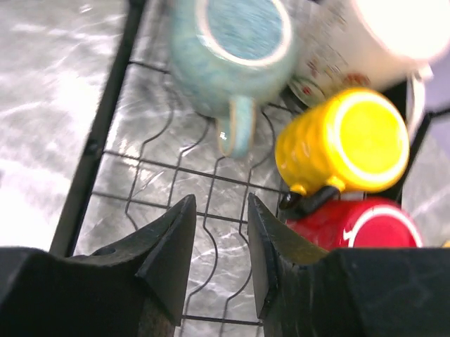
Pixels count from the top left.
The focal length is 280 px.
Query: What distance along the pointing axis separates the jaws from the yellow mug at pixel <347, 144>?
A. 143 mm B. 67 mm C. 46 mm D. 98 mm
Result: B
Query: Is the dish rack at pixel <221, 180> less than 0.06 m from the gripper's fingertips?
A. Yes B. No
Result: B
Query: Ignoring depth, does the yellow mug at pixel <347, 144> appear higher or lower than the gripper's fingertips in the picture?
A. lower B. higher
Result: B
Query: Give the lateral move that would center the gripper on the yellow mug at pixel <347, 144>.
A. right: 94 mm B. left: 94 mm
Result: A
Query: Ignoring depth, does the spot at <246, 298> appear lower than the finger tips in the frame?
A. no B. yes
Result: B
